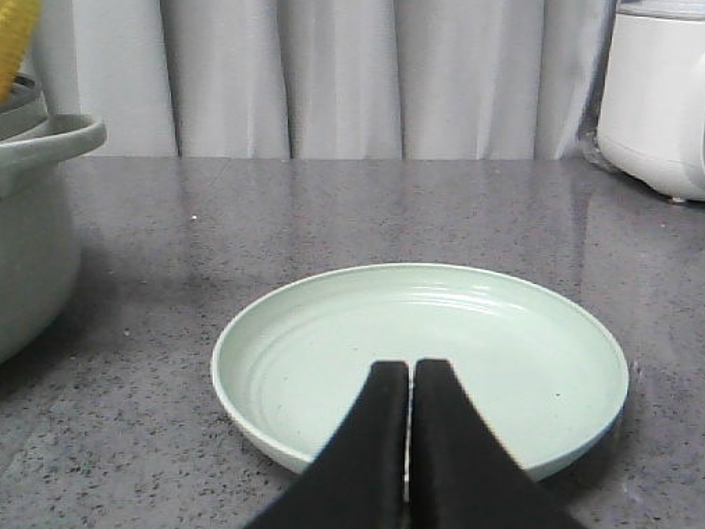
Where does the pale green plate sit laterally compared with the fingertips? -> 68 mm to the right, more or less.
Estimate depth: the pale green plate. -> I'd estimate 363 mm.
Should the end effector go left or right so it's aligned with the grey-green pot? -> From what I can see, left.
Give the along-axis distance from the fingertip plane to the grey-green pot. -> Around 217 mm to go.
